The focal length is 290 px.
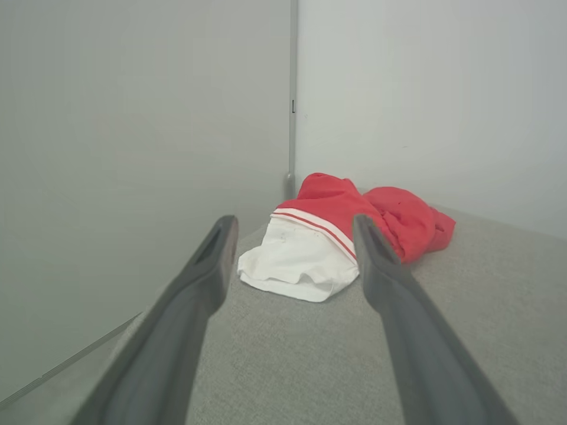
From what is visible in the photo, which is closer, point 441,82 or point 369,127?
point 441,82

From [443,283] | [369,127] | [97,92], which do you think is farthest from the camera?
[369,127]

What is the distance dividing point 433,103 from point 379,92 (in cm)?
13.3

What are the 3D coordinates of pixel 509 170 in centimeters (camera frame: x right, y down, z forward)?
(49.1, -9.2, 58.3)

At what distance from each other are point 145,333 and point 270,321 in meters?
0.24

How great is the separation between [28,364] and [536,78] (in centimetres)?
103.7

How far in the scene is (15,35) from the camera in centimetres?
35.6

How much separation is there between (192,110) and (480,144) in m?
0.62

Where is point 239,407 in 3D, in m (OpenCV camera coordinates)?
(-0.035, 0.154, 0.231)

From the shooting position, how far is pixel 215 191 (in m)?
0.71

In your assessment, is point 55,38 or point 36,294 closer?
point 55,38

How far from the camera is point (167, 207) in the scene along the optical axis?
61.9cm

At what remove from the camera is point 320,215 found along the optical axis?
37.5 centimetres

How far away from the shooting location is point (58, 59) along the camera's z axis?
1.305 ft

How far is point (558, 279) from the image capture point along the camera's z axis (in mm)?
305

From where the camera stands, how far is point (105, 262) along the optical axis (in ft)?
1.80

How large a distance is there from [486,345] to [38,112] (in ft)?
1.94

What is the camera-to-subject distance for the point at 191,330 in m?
0.07

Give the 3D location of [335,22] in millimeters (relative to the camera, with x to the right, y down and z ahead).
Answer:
(128, -471, 685)

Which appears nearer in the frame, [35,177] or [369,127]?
[35,177]

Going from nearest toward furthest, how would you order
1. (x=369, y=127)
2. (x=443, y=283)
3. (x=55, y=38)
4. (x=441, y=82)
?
(x=443, y=283) < (x=55, y=38) < (x=441, y=82) < (x=369, y=127)

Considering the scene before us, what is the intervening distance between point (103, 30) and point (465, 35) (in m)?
0.65

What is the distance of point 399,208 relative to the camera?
0.37 m
